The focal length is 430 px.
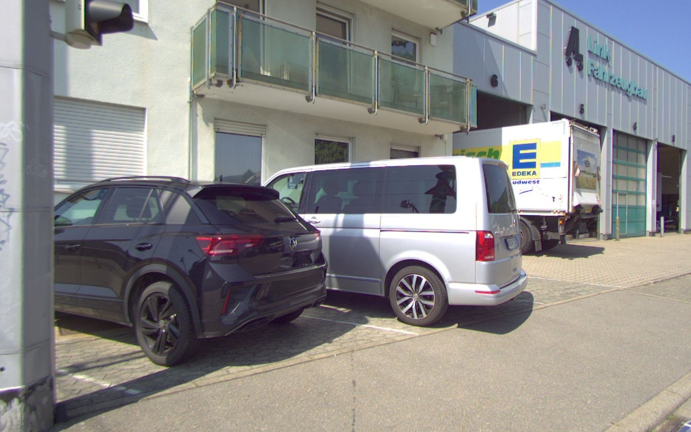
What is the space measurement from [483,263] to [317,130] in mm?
5651

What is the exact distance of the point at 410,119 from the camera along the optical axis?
9.90 meters

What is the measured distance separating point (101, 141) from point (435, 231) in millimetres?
5516

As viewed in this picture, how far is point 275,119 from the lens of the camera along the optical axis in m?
8.70

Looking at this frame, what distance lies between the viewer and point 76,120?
266 inches

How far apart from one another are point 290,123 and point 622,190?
1765cm

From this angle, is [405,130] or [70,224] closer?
[70,224]

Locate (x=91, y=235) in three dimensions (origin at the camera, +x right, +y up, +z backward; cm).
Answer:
(-236, -17, -405)

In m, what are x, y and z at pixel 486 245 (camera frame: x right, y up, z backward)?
(1.49, -0.30, -4.58)

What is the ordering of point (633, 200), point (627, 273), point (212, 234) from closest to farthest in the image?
point (212, 234), point (627, 273), point (633, 200)

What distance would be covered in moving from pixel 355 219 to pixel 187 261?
2440 millimetres

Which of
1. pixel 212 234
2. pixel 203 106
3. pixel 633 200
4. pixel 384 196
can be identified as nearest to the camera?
pixel 212 234

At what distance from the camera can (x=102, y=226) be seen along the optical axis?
162 inches

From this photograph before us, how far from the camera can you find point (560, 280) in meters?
8.38

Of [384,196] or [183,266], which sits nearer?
[183,266]

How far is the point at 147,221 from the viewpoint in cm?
390

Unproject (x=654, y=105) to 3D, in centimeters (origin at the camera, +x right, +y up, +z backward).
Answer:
(1535, 532, -2142)

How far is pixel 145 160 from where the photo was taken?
7330 mm

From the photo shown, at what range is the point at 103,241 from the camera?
3954 millimetres

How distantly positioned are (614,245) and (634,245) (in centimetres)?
111

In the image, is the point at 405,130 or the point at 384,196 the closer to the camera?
the point at 384,196

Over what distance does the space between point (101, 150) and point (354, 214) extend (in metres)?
4.42

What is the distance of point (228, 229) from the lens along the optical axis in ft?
11.4
